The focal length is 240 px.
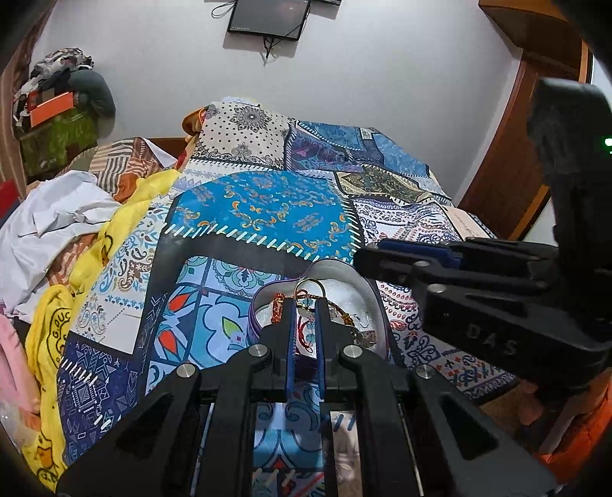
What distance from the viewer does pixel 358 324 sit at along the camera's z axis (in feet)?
0.543

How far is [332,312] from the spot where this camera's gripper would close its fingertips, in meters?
0.044

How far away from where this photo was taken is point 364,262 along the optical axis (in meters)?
0.134

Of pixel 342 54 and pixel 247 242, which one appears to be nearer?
pixel 247 242

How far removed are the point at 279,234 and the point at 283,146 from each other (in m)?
0.389

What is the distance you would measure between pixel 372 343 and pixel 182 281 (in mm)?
155

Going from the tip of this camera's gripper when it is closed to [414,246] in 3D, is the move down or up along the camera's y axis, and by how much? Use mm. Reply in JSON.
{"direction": "up", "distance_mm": 35}

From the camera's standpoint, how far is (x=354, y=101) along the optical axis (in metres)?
1.275

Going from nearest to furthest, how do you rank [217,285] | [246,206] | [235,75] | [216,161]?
[217,285]
[246,206]
[216,161]
[235,75]

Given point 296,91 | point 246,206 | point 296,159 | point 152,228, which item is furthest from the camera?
point 296,91

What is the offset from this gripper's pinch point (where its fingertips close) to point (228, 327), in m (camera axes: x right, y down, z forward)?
(-0.058, 0.025, 0.030)

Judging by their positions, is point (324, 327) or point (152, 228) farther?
point (152, 228)

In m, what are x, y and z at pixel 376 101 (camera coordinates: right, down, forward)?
(0.458, -0.955, 1.292)

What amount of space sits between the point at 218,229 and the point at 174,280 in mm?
66

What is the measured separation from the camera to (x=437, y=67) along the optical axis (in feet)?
3.620

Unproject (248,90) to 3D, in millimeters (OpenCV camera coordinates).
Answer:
(-339, -910, 1118)

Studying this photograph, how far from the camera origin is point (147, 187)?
0.374 metres

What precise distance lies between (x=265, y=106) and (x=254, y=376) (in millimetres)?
1467

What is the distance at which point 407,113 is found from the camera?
1369mm

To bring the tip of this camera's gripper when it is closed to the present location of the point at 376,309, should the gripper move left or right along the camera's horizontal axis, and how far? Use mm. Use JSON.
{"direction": "right", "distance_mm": 54}

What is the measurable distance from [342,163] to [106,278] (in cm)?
60.7

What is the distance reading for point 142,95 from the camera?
0.924 m

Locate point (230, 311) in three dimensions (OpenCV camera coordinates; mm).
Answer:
(-59, 50, 170)

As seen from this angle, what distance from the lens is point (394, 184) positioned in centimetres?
51.0

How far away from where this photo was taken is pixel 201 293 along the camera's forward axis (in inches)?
6.69

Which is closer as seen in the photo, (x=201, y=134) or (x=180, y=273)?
(x=180, y=273)

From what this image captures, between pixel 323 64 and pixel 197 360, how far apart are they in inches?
58.99
